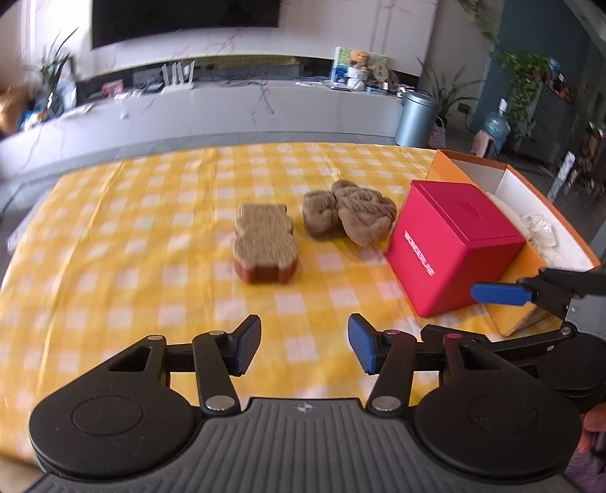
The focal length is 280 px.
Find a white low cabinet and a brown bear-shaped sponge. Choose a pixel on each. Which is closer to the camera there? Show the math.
White low cabinet: pixel (227, 106), depth ~ 145.2 cm
Brown bear-shaped sponge: pixel (264, 242), depth ~ 31.7 cm
Depths: 31.7 < 145.2
Answer: brown bear-shaped sponge
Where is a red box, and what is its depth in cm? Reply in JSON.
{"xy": [454, 246], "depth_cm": 24.2}
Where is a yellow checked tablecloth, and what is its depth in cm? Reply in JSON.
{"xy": [132, 235], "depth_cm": 34.3}
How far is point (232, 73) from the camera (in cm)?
151.9
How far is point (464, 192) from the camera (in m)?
0.302
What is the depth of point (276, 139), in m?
1.588
